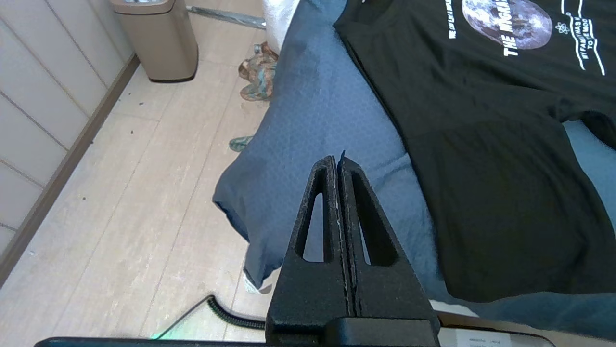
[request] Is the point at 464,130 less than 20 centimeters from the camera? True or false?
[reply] false
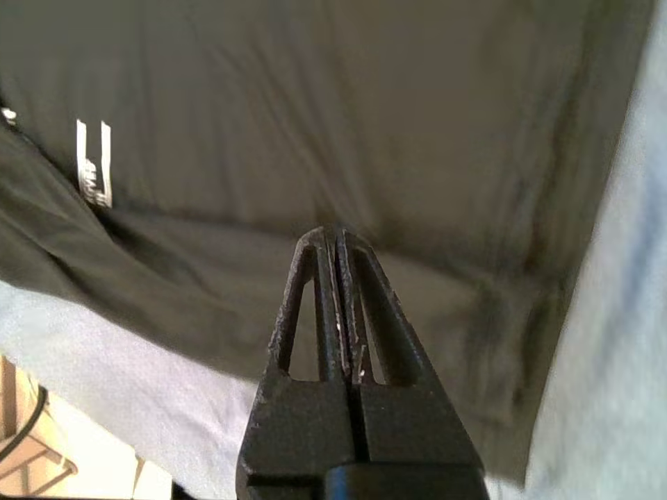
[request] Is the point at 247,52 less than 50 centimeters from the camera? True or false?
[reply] true
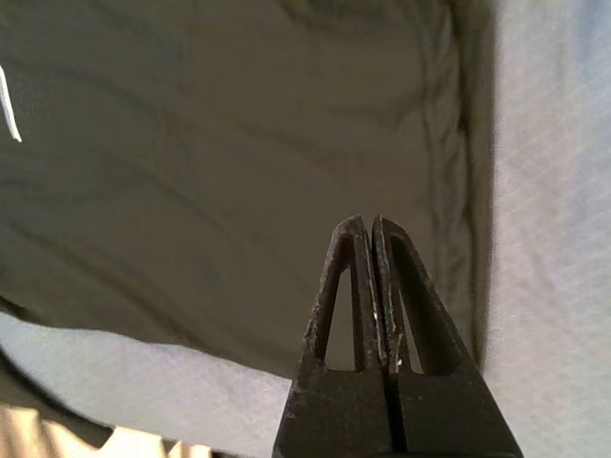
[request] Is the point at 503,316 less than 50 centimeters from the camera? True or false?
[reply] true
